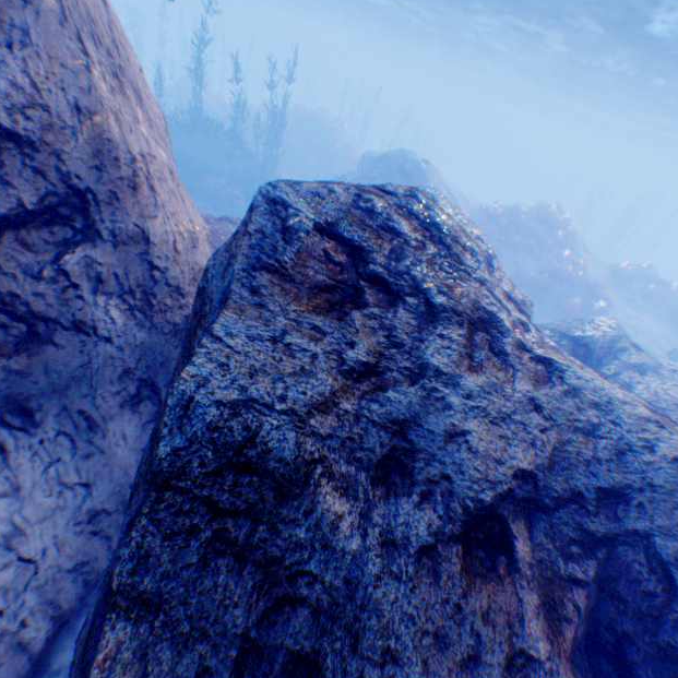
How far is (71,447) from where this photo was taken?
372 centimetres

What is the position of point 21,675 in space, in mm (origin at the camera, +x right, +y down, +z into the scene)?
(-2783, 2945, 3052)

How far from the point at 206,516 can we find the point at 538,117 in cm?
7647

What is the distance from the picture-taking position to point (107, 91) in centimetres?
346

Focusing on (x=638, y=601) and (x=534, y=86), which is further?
(x=534, y=86)

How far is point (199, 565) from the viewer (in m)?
2.24

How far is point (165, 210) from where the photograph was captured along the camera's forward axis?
412 cm

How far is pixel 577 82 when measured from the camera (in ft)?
96.1

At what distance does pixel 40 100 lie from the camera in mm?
2994

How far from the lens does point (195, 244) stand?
15.7ft

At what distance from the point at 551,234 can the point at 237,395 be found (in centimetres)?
2523

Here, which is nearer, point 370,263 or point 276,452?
point 276,452

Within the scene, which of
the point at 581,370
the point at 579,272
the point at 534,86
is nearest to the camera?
the point at 581,370

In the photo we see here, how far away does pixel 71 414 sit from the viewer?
3.73 meters

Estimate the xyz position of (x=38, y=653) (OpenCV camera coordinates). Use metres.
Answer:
(-2.77, 2.90, 3.21)

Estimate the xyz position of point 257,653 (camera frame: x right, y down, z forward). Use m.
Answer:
(-0.56, 2.14, 2.38)

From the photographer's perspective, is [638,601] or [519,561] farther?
[638,601]

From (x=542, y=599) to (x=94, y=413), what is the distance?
4.83 m

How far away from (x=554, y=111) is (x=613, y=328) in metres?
53.8

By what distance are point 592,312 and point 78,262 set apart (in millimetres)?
23113

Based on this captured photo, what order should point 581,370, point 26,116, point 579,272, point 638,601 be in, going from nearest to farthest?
point 26,116 → point 638,601 → point 581,370 → point 579,272

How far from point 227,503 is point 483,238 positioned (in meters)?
6.40

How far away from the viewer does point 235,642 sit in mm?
2320
